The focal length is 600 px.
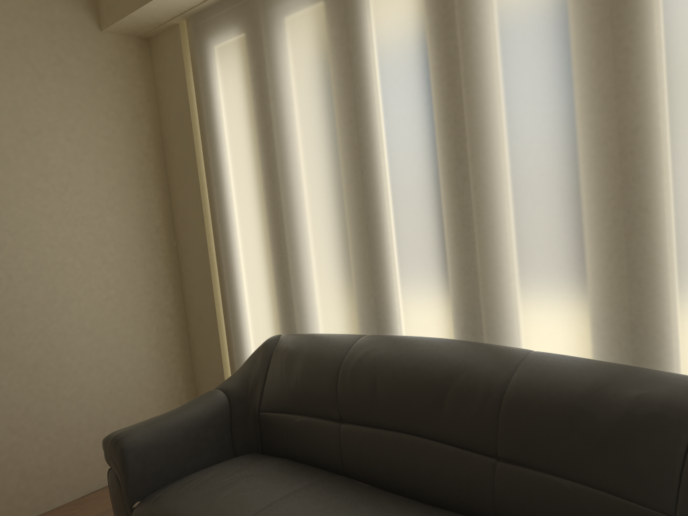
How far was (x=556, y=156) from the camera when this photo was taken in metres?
2.04

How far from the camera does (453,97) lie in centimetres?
227

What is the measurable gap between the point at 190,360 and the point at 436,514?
7.69ft

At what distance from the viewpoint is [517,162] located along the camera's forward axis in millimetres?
2137

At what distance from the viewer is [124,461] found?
233cm

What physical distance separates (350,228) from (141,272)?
1.55 metres

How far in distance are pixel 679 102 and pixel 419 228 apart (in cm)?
103

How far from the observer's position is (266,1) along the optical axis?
2.89m

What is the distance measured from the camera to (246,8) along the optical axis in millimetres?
2998

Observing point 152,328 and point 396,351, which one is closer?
point 396,351

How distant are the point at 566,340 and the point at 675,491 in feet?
2.14

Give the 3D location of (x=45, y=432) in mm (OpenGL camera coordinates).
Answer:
(-1601, -935, -3194)

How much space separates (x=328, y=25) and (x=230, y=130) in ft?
2.83

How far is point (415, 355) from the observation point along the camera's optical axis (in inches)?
85.6

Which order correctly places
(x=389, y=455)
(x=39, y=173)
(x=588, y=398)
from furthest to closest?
(x=39, y=173)
(x=389, y=455)
(x=588, y=398)

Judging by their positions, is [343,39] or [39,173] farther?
[39,173]

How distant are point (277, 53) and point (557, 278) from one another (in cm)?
171

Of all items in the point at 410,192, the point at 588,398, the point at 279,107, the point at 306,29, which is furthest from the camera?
the point at 279,107

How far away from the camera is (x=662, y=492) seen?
1548mm

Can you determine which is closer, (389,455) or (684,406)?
(684,406)

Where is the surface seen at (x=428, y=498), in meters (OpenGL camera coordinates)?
(0.29, -0.83, -2.05)

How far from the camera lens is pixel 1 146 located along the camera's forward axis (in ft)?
10.0

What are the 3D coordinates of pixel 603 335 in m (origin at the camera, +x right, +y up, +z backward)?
(0.88, -0.26, -2.02)
